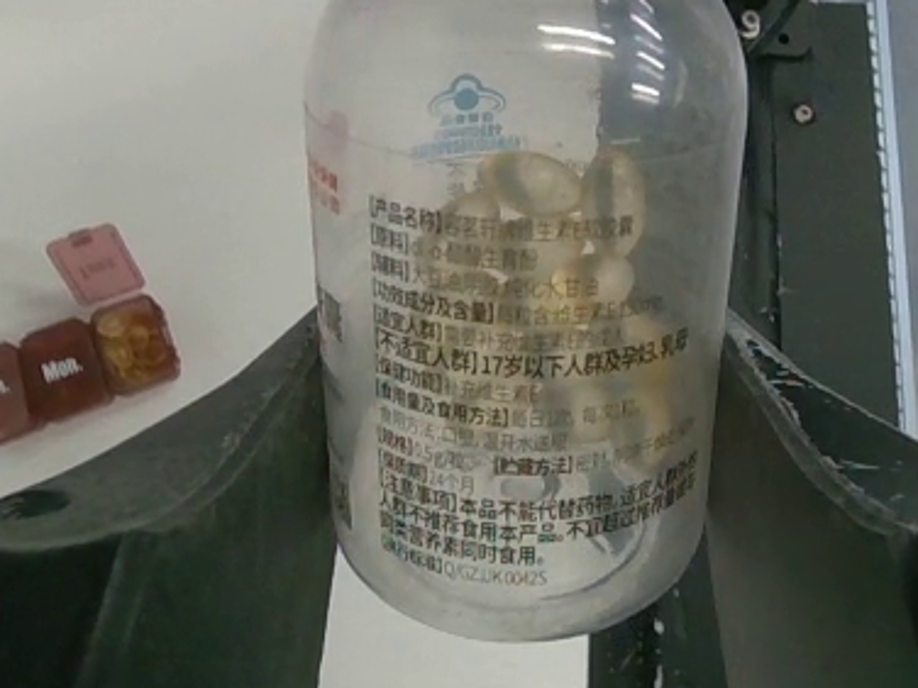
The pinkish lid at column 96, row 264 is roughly 28 mm across.
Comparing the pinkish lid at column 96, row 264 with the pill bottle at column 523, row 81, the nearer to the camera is the pill bottle.
